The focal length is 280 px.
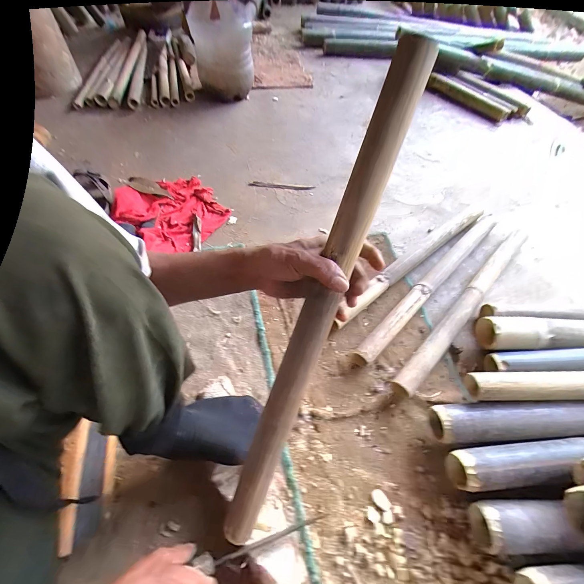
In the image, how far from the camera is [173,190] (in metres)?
0.879

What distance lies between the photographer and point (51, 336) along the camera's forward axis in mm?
156

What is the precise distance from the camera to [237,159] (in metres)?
1.033

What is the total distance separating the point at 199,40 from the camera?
1.107 meters

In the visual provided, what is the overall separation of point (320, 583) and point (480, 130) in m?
1.568

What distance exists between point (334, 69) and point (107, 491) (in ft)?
5.528

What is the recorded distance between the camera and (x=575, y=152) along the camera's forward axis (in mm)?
1170

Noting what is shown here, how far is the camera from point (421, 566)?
445 mm

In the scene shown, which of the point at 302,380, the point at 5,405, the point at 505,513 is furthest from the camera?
the point at 505,513

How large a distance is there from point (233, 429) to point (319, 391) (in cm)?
20.3

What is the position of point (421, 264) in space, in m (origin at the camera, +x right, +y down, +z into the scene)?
(0.357, -0.075, 0.768)

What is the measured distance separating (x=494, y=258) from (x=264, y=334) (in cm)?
65.4

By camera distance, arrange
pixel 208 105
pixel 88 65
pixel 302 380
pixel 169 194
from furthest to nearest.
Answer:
1. pixel 88 65
2. pixel 208 105
3. pixel 169 194
4. pixel 302 380

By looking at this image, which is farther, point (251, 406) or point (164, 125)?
point (164, 125)

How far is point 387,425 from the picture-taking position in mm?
559

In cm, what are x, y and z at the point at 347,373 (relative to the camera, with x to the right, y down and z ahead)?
(12.2, 17.9, 61.6)

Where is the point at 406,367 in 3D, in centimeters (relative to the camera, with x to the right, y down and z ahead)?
(23.8, 15.8, 58.1)

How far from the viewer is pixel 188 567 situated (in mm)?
357

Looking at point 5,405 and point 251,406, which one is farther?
point 251,406

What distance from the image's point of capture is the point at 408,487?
503mm

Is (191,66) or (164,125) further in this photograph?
(191,66)

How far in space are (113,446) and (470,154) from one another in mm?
1531

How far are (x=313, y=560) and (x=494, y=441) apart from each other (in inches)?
14.54
